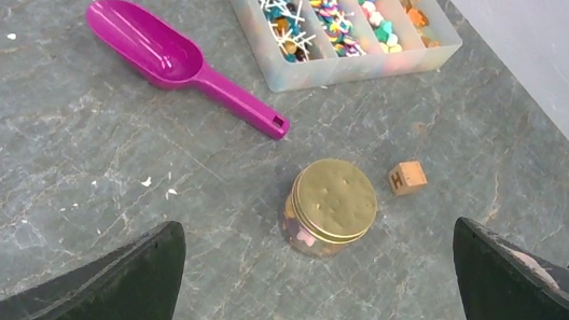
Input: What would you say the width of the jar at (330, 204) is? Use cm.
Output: 9.8
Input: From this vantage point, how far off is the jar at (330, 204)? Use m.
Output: 0.439
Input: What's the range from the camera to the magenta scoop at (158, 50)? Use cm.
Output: 48.7
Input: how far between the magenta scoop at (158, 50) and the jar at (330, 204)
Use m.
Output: 0.244
